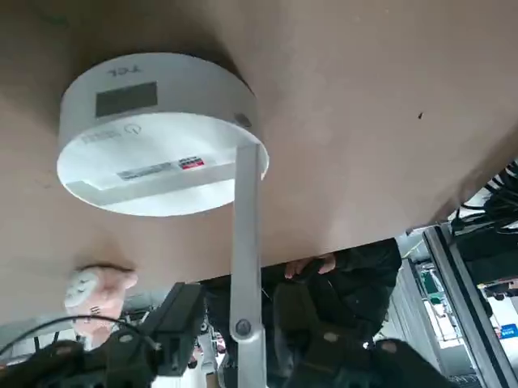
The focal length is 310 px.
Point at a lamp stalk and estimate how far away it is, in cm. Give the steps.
Position in the image: (247, 242)
Opposite edges: (231, 266), (260, 265)
Size in pixels = sqrt((260 - 231)^2 + (266 - 265)^2) = 29 px
Real size: about 1.3 cm
Depth = focal length * real size / size in pixels = 310 * 1.3 / 29 = 13.9 cm
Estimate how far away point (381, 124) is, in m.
0.242
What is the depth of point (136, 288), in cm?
63.7
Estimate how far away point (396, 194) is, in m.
0.398
